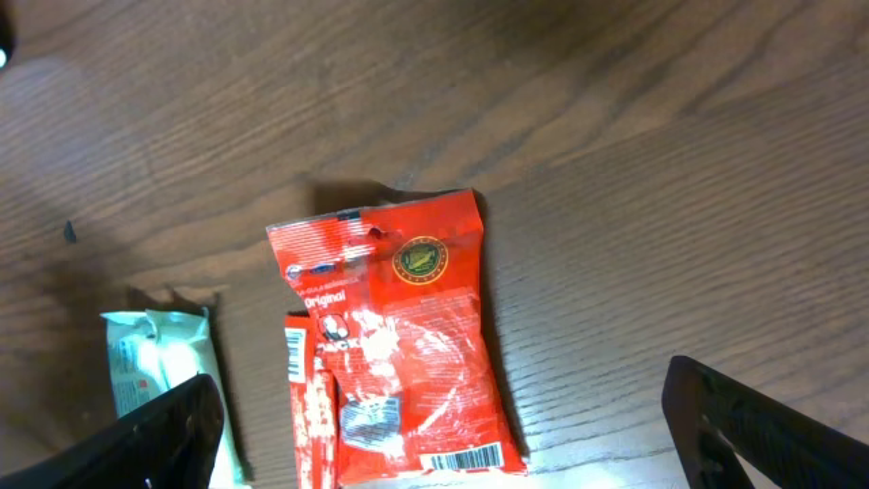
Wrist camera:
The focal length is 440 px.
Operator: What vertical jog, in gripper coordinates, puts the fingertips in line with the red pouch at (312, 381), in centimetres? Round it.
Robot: Down: 12 centimetres.
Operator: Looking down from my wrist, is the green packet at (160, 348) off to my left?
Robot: Yes.
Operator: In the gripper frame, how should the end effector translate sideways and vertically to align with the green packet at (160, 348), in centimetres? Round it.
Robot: Left: 17 centimetres, then down: 10 centimetres.
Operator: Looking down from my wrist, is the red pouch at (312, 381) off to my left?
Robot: Yes.
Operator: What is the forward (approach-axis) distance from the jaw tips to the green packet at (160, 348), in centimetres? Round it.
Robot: 15 centimetres.
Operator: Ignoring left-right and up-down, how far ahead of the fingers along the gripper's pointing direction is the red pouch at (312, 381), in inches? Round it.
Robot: 5 inches.
